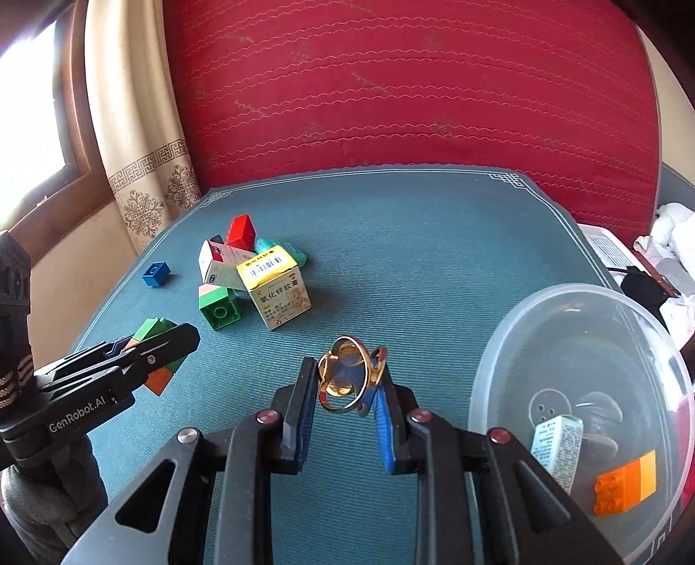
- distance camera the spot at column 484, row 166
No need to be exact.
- 53 cm.
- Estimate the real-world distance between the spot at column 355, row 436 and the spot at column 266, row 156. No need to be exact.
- My estimate is 68 cm.
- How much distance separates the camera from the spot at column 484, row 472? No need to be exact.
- Roughly 6 cm from the viewpoint.
